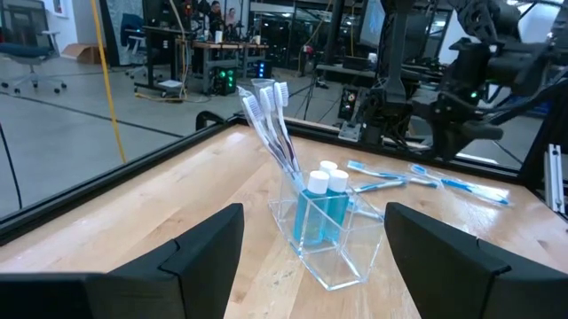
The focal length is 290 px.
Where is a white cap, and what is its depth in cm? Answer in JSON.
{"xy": [318, 182], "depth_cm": 33.6}
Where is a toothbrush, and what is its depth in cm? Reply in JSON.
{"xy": [419, 169], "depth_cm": 62.3}
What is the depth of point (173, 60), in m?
3.613
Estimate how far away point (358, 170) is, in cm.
57.9
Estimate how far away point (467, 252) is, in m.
0.066
